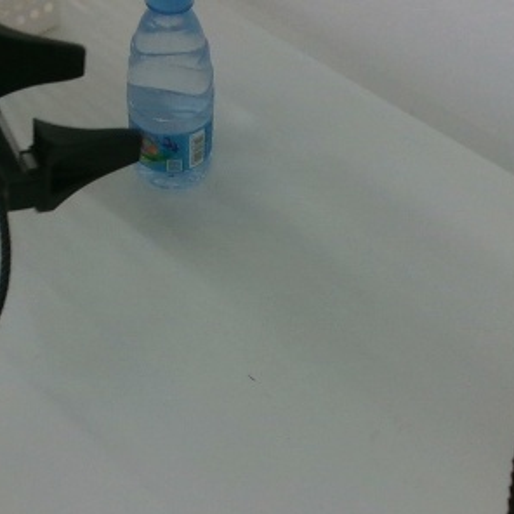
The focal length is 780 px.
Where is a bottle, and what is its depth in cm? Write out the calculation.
Position in the image: (171, 96)
Edge pixels: (127, 93), (214, 93)
Apparent span = 214 - 127 = 87 px
Physical span ≈ 6.2 cm
Distance from the camera = focal length × physical span / apparent span = 780 × 6.2 / 87 = 55.6 cm
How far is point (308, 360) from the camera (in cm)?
53.1
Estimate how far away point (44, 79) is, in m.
0.529
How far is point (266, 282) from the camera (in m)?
0.566
